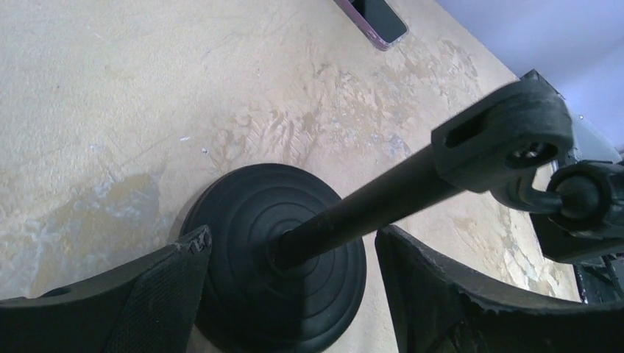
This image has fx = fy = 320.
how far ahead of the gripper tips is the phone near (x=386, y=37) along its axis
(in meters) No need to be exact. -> about 0.27 m
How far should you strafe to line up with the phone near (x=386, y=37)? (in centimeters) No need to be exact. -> 8 cm right
